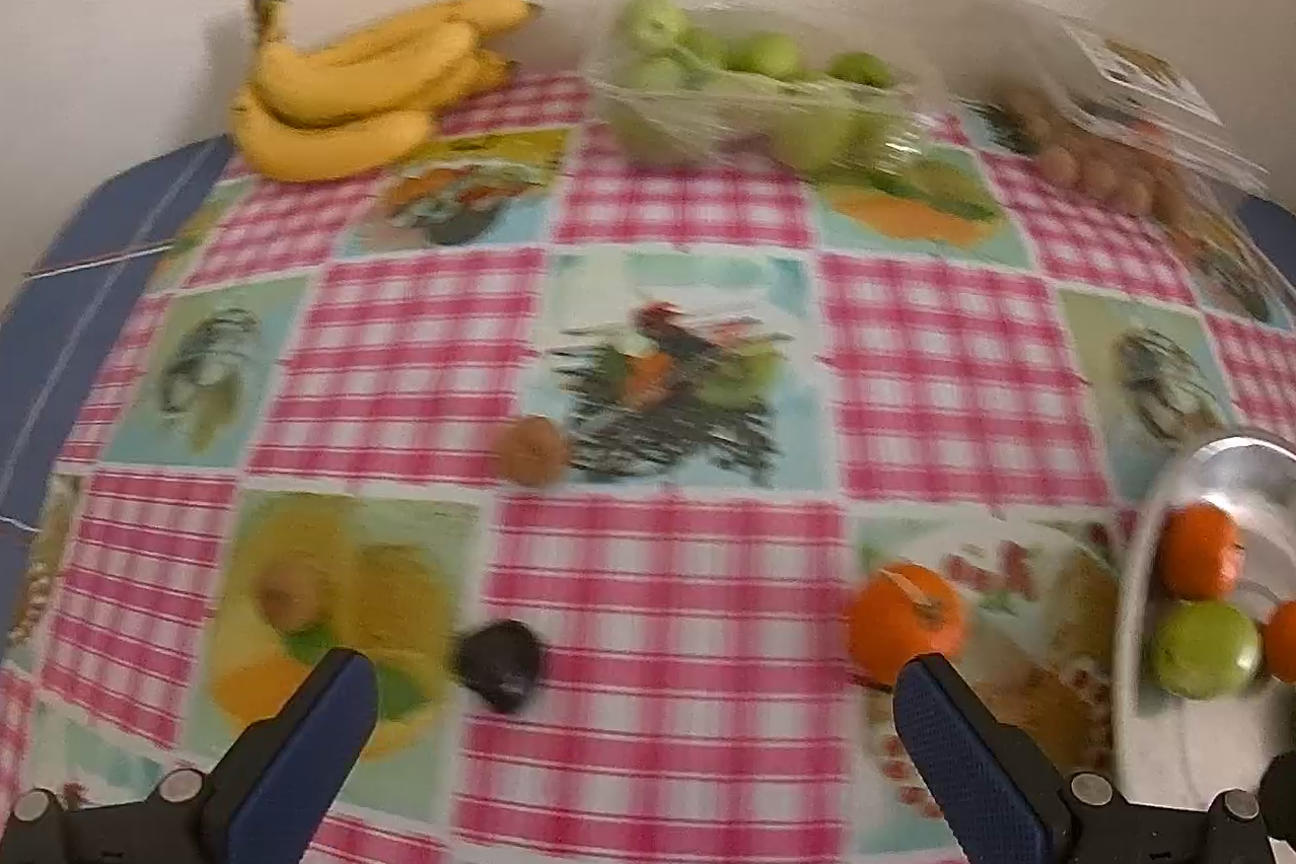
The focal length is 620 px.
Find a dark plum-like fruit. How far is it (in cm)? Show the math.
Location: (501, 662)
Opposite edges: (467, 632), (536, 691)
Size in the image = sqrt((536 - 467)**2 + (691 - 632)**2) = 91 px
True size ~ 2.7 cm
Distance = focal length * true size / size in the image = 620 * 2.7 / 91 = 18.4 cm
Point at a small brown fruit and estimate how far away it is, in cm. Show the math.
Location: (531, 449)
Opposite edges: (491, 451), (569, 451)
Size in the image = 569 - 491 = 78 px
True size ~ 2.7 cm
Distance = focal length * true size / size in the image = 620 * 2.7 / 78 = 21.5 cm
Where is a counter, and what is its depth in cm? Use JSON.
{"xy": [671, 589], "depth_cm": 20.0}
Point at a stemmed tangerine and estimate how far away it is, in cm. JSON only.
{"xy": [907, 625], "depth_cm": 15.8}
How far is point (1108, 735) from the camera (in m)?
0.157
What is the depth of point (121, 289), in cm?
32.1
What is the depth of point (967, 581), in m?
0.191
